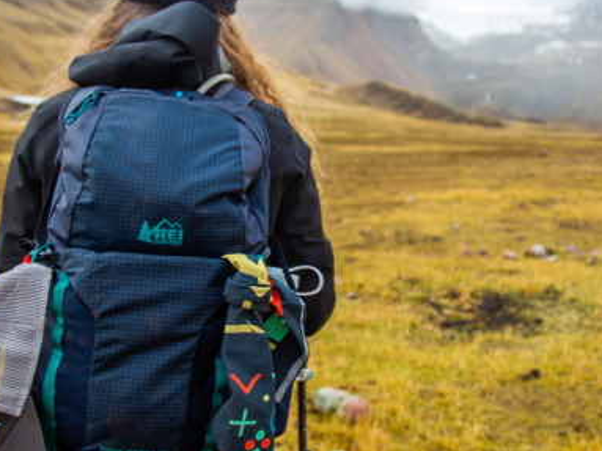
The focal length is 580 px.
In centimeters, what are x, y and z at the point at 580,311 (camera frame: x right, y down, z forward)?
(378, 117, 804)

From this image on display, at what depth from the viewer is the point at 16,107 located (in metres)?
62.1

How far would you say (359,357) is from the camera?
691 centimetres

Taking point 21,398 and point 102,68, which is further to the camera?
point 102,68

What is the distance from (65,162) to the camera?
176 centimetres

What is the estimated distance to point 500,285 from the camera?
9457 mm

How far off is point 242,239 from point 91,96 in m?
0.67

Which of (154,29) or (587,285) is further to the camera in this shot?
(587,285)

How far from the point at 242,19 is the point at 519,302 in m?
6.91

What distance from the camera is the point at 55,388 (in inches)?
66.1

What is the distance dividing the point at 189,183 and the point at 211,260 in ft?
0.78

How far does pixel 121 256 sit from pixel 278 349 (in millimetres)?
608

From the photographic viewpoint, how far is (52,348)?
171cm

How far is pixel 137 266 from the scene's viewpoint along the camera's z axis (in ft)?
5.44

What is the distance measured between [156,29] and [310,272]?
41.2 inches

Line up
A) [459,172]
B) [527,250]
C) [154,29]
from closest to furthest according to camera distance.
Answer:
[154,29] → [527,250] → [459,172]

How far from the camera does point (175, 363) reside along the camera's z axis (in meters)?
1.69

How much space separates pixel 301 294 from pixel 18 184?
3.54 feet

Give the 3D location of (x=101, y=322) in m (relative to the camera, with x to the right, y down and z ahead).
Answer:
(-0.57, 0.28, 1.66)

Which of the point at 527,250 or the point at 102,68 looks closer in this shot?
the point at 102,68

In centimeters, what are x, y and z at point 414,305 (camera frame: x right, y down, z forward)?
(168, 119, 879)

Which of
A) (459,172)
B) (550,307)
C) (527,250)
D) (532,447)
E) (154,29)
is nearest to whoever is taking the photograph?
(154,29)

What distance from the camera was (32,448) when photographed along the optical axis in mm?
1617
